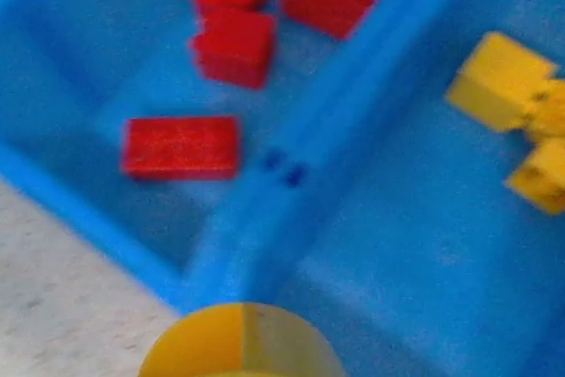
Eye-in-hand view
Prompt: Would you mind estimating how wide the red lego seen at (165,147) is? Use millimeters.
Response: ~35 millimeters

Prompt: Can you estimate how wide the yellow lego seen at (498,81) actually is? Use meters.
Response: ~0.040 meters

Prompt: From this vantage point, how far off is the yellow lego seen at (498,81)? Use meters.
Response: ~0.280 meters

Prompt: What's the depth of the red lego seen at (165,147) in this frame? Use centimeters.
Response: ~29.5 centimeters

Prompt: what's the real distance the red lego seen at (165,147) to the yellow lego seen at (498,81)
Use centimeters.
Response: ~18.3 centimeters

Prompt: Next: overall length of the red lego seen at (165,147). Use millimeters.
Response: ~63 millimeters

